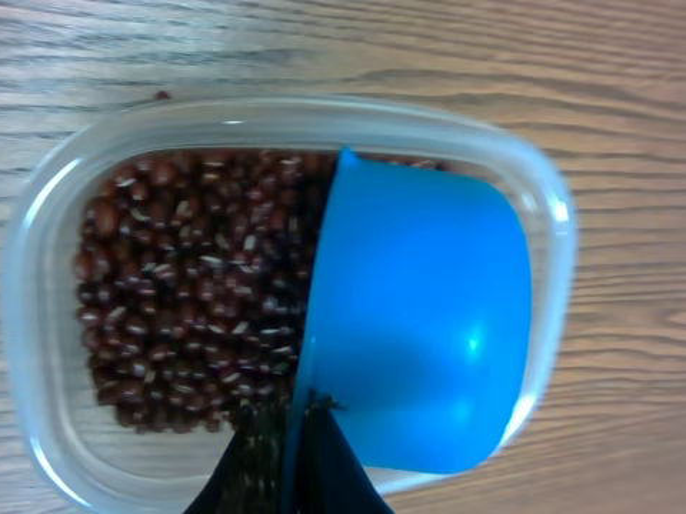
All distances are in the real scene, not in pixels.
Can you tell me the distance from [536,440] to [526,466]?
0.72 inches

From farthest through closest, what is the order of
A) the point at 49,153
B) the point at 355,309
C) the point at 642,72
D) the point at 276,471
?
the point at 642,72 > the point at 49,153 > the point at 355,309 > the point at 276,471

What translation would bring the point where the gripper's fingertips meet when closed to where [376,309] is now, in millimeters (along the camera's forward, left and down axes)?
(12, -16, -23)

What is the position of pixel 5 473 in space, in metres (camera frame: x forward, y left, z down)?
(0.176, 0.138, 0.089)

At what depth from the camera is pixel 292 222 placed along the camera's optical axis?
13.9 cm

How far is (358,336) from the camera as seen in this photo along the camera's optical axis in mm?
105

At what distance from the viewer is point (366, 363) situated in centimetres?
10.6

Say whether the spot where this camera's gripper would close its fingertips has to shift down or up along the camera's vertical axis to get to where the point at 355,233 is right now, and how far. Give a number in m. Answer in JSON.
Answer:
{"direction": "up", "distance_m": 0.040}

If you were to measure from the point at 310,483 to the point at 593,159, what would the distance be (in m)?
0.229

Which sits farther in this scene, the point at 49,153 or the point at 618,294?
the point at 618,294

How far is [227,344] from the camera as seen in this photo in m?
0.139

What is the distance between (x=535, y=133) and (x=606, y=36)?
0.177 feet

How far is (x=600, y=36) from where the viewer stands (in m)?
0.220

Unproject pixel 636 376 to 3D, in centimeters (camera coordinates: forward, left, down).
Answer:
(30.1, -18.0, 7.3)

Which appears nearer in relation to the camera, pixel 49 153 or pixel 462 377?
pixel 462 377

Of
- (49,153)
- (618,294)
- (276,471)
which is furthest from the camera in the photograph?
(618,294)

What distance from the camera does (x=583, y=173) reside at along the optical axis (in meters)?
0.239

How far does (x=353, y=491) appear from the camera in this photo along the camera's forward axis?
60mm

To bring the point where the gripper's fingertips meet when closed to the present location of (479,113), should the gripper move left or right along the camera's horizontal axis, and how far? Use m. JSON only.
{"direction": "right", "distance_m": 0.068}

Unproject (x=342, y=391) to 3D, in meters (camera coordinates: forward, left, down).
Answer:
(0.105, 0.000, 0.030)

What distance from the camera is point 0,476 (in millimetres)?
176

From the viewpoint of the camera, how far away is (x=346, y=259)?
0.109m

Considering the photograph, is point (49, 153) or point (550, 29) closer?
point (49, 153)

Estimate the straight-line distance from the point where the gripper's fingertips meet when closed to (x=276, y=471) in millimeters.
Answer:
30

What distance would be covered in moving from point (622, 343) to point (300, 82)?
9.51 inches

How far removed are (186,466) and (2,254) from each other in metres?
0.120

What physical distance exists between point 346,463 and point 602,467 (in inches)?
12.60
